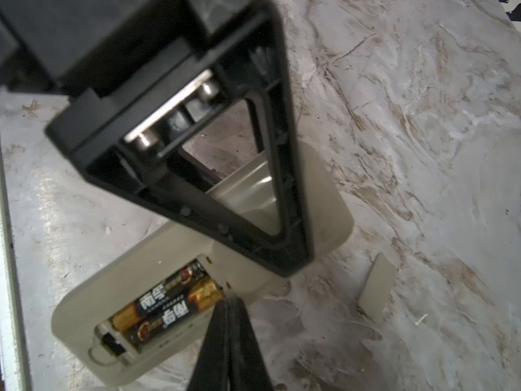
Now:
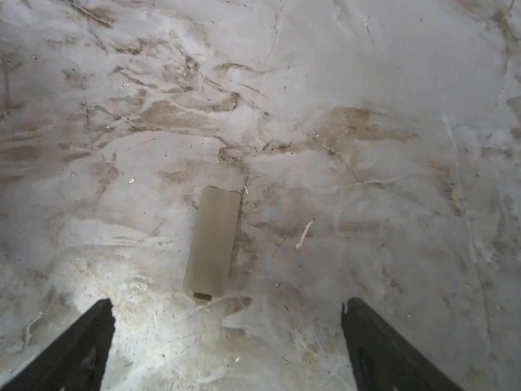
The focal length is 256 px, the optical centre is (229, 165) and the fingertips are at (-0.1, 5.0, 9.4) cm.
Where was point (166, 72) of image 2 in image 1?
[380, 175]
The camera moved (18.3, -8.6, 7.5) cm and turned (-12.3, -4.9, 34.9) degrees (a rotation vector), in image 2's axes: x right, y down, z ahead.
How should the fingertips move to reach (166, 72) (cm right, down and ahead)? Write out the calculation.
Same point in image 1: (380, 175)
Lens distortion: small
With the camera's turn undone = (380, 175) rotated by (12.3, 4.9, -34.9) degrees = (378, 16)
Parallax in x = 378 - 166 = 212 px
Pixels from centre = 378 - 229 = 149 px
Depth = (focal length * move right - pixels from centre * move ahead) / parallax = (256 * 18.3 - 149 * 7.5) / 212 = (4684.8 - 1117.5) / 212 = 3567.3 / 212 = 16.8 cm
Right of the camera ~ -4.2 cm
Down from the camera ~ -5.7 cm
Offset = (right, down, depth) - fingertips = (-4.2, -5.7, 16.8) - (-0.1, 5.0, 9.4) = (-4.1, -10.7, 7.4) cm
Between the fingers? no
